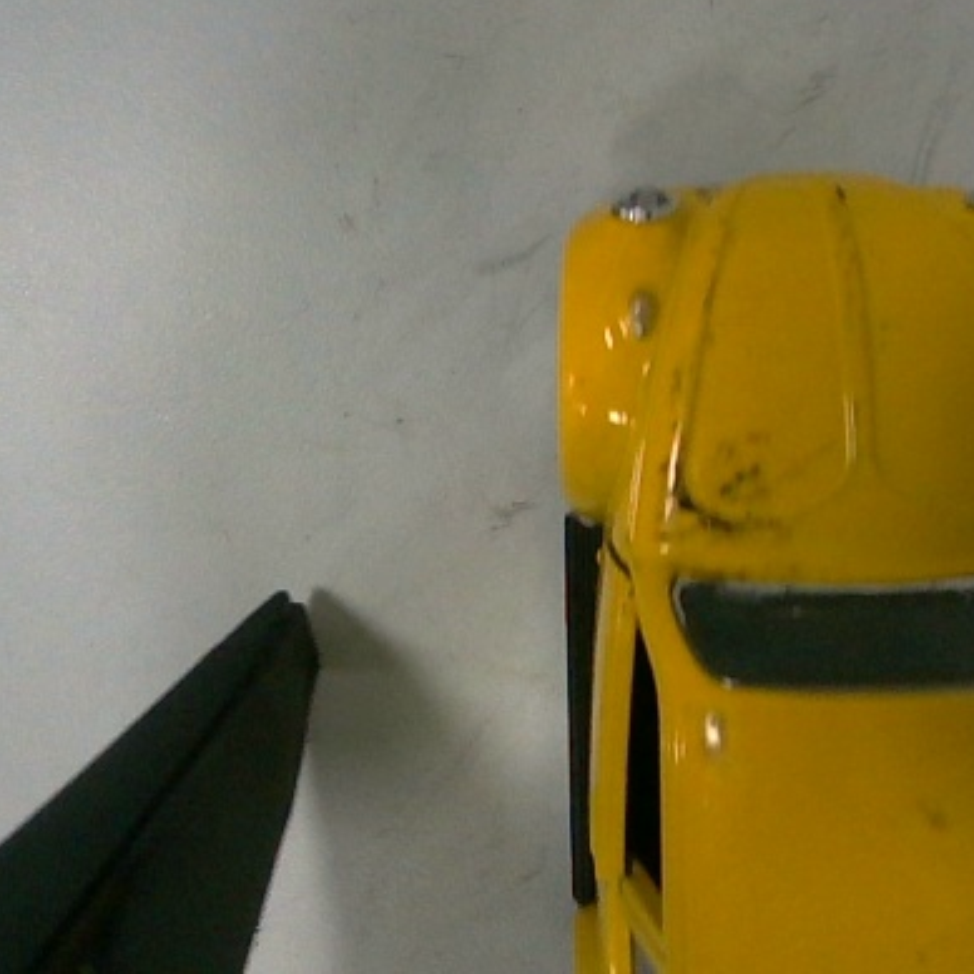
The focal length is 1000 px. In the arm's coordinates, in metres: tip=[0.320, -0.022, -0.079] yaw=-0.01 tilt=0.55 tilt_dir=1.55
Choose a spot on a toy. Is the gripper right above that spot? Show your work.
Toy: pixel (829, 523)
Going straight down, the gripper lands at: (634, 607)
Offset right in the picture: about 0.012 m
Offset up in the picture: about 0.012 m
Picture right, in the arm's axes = (cos(yaw), sin(yaw)) = (cos(-0.01), sin(-0.01)) = (1.000, -0.010)
Picture up, in the arm's axes = (-sin(yaw), cos(yaw)) = (0.010, 1.000)
Move = offset right * picture right + offset up * picture up = 0.012 * (1.000, -0.010) + 0.012 * (0.010, 1.000) = (0.012, 0.012) m
Target = tip + move = (0.320, -0.022) + (0.012, 0.012) = (0.332, -0.010) m
Length of the move = sqrt(0.012^2 + 0.012^2) = 0.017 m
Lined up (within 0.02 m)? 0.017 < 0.02, so yes
